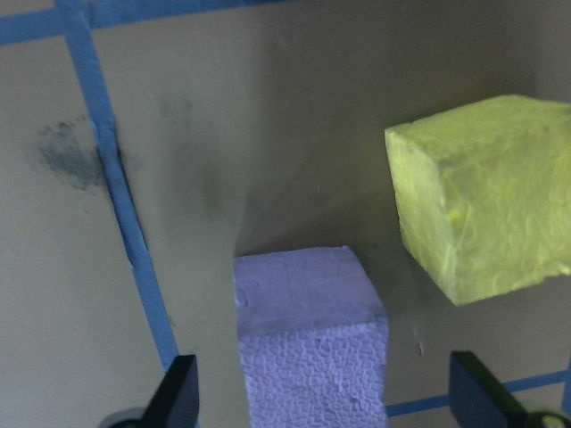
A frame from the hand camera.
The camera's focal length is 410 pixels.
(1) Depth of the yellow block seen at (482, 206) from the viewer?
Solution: Approximately 14.2 centimetres.
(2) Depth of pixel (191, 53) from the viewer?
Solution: Approximately 16.8 centimetres.
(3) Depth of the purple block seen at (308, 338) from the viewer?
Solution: Approximately 15.0 centimetres.
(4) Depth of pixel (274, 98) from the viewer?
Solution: Approximately 17.9 centimetres.
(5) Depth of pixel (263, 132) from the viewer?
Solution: Approximately 18.4 centimetres.
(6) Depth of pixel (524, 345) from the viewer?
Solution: Approximately 24.7 centimetres.
